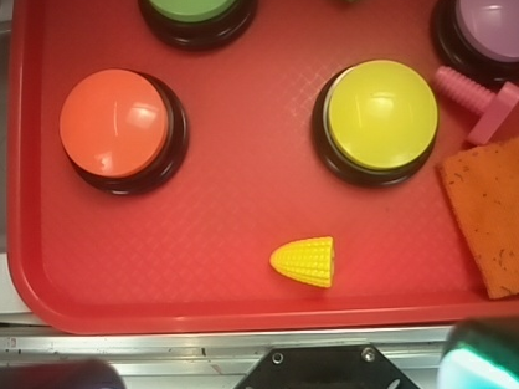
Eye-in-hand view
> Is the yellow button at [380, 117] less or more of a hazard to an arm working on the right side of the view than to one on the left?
More.
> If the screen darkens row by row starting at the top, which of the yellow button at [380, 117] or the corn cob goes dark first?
The yellow button.
